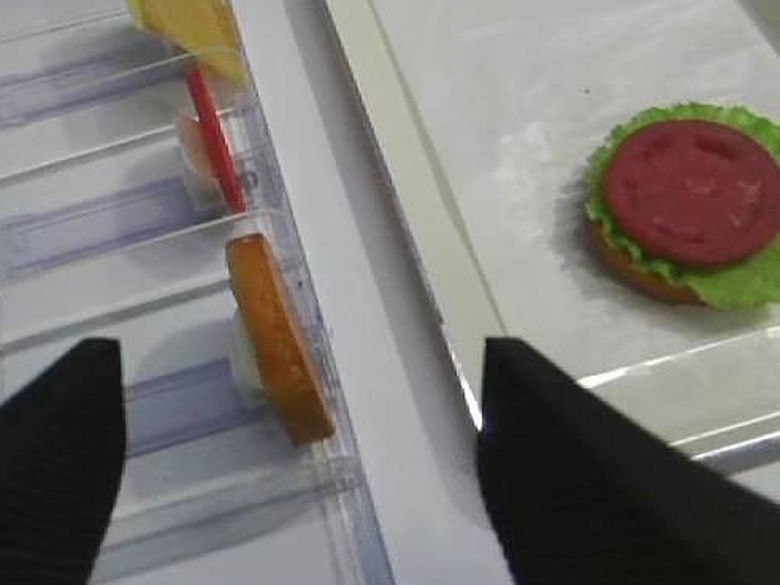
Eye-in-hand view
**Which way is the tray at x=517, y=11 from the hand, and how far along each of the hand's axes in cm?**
right 13.7; up 1.0; forward 38.9

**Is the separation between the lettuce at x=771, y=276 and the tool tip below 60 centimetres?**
yes

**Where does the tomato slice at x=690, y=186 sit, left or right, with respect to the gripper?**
right

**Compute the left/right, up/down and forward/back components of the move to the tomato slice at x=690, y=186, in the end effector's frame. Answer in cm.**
right 19.2; down 5.7; forward 25.6

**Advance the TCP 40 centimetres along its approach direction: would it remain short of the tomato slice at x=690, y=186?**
no

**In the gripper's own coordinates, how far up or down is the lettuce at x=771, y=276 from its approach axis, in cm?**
down 9.0

